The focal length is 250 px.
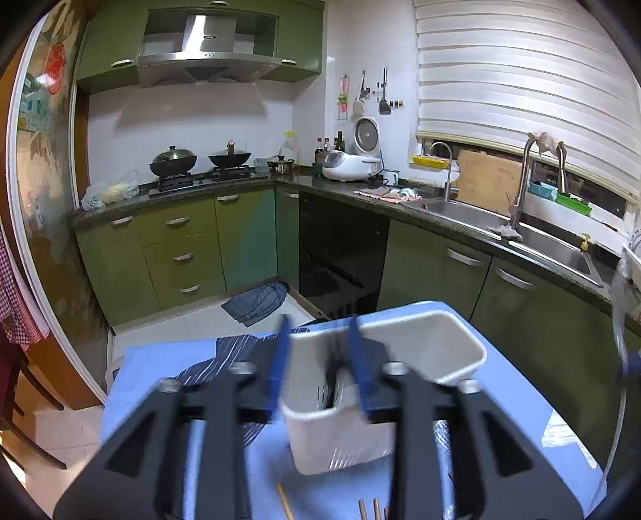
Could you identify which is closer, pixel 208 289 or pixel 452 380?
pixel 452 380

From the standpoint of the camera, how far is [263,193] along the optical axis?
4.849 ft

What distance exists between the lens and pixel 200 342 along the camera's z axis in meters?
0.346

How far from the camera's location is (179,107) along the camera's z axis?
1331mm

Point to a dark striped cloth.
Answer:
(224, 360)

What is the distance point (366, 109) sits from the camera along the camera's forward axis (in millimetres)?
1411

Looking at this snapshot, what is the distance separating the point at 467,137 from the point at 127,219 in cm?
187.9

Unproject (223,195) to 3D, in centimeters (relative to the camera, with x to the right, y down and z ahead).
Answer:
(-55.3, -38.8, 132.0)

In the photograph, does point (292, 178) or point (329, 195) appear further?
point (292, 178)

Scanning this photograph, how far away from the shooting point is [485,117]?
0.903m

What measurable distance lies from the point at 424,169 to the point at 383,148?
0.315 metres

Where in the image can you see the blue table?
(521,400)

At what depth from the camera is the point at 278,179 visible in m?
1.472

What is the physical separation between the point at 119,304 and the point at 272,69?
1.842 m

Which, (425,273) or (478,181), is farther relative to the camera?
(478,181)

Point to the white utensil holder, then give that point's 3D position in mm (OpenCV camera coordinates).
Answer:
(345, 440), at (18, 121, 134)

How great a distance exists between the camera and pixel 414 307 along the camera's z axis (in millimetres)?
451

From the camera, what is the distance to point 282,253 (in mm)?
1656

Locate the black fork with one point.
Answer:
[333,378]

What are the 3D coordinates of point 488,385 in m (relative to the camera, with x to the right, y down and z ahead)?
(0.250, 0.181, 0.264)

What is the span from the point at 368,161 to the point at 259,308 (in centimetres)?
114.9
